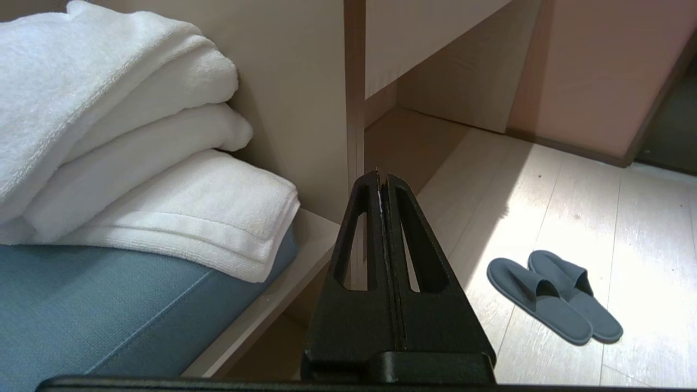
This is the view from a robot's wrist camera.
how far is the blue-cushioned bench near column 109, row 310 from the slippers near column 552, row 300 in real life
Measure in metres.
Somewhere around 0.927 m.

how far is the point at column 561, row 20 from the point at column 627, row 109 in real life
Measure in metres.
Somewhere around 0.395 m.

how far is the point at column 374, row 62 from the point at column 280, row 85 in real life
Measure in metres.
Somewhere around 0.111 m.

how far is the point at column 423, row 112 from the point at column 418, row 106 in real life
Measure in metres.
Somewhere around 0.036 m.

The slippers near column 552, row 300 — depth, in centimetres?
Close to 86.6 cm.

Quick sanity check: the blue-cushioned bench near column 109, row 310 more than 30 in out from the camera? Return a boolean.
False

